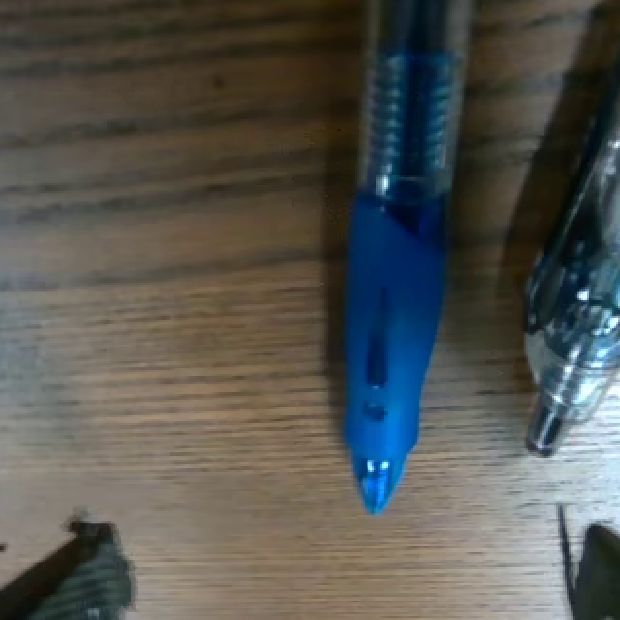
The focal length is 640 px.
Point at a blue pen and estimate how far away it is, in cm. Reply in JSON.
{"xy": [420, 4], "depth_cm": 6.4}
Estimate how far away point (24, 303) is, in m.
0.09
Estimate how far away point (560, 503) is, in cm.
11.4
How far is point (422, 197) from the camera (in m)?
0.07
